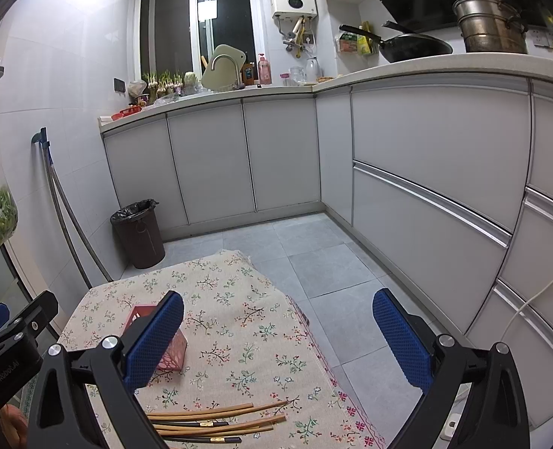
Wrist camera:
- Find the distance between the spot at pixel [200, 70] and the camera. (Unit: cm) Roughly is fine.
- 146 cm
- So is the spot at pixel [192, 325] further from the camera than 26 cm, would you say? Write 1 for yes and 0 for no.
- 1
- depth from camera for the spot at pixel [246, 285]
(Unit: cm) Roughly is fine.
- 51 cm
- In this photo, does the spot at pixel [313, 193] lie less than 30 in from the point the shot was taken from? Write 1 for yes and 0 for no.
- 0
